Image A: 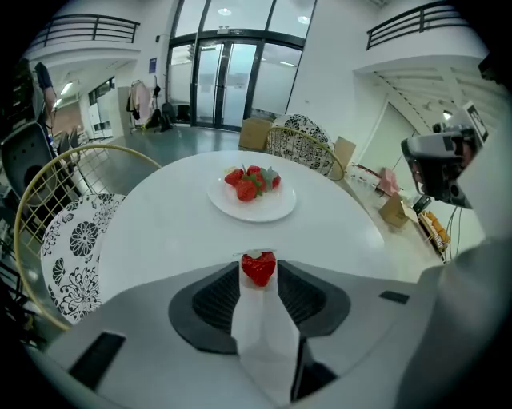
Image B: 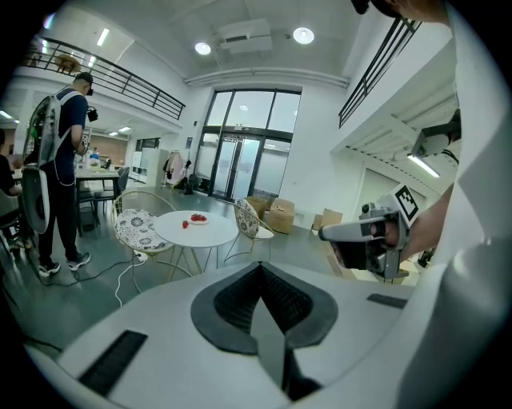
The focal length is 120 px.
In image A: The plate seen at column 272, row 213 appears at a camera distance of 171 mm.
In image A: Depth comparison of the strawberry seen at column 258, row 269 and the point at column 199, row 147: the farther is the point at column 199, row 147.
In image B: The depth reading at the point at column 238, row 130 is 3901 mm.
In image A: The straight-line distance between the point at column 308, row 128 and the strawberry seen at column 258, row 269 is 551 mm.
